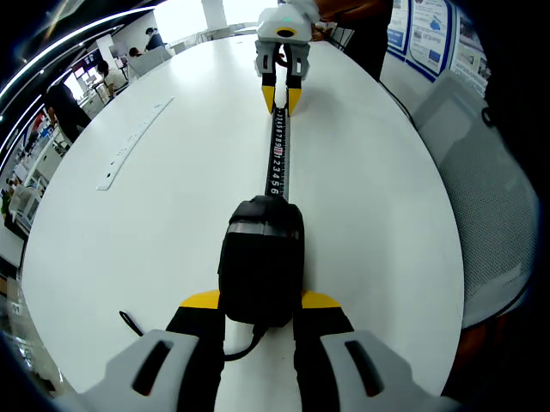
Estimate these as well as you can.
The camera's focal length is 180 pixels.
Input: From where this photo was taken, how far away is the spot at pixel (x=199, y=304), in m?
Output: It's about 0.085 metres away.
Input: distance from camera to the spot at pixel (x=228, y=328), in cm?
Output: The depth is 13.2 centimetres.
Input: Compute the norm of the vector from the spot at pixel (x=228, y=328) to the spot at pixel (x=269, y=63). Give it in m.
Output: Around 0.345 metres.
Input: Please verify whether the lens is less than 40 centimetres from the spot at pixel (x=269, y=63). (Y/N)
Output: Y.
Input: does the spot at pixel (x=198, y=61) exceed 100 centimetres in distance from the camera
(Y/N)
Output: N.
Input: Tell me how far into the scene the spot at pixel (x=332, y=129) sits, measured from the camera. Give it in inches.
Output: That's 9.8 inches.
